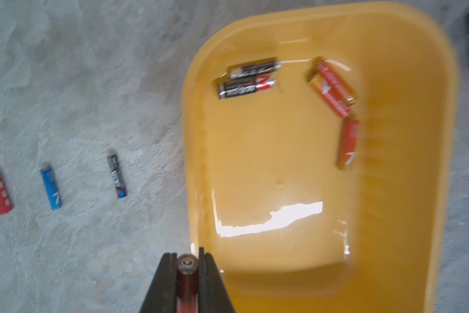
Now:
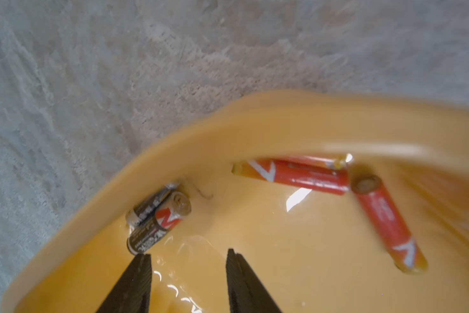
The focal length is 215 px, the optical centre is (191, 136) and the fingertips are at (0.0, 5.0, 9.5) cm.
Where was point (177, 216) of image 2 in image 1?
[270, 83]
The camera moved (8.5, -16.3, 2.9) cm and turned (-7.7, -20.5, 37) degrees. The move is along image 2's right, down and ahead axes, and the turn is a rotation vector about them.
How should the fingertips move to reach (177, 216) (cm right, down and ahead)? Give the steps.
Match in image 1: (270, 83)
Lens distortion: small
Corrected for the turn = (270, 83) rotated by (7.7, 20.5, -37) degrees = (301, -36)
Parallax in y = -36 - 216 = -252 px
Pixels from centre = -36 - 136 = -172 px
Depth = (focal length * move down - pixels from centre * move ahead) / parallax = (215 * (-16.3) - (-172) * 2.9) / (-252) = (-3504.5 - (-498.8)) / (-252) = -3005.7 / (-252) = 11.9 cm
Right of the camera ≈ -0.8 cm
Down from the camera ≈ 4.1 cm
Offset = (right, down, depth) - fingertips = (-0.8, 4.1, 11.9) - (0.0, 5.0, 9.5) = (-0.8, -0.9, 2.4) cm
Between the fingers? no
